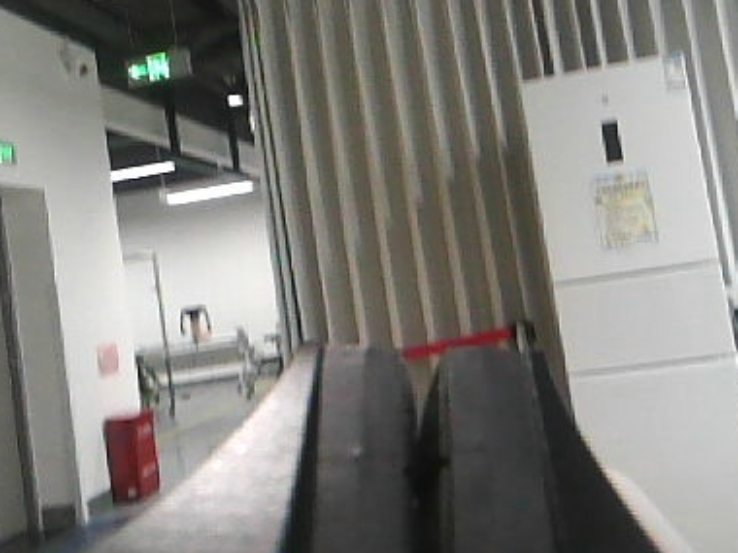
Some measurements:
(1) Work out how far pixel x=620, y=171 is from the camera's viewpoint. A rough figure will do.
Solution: approximately 3.31 m
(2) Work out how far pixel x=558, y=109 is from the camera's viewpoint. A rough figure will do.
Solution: approximately 3.33 m
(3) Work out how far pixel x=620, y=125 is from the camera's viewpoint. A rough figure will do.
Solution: approximately 3.29 m
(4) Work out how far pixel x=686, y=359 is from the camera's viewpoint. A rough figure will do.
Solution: approximately 3.31 m
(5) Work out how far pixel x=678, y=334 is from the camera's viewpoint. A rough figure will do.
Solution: approximately 3.31 m
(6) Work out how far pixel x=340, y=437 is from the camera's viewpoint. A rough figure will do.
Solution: approximately 0.10 m
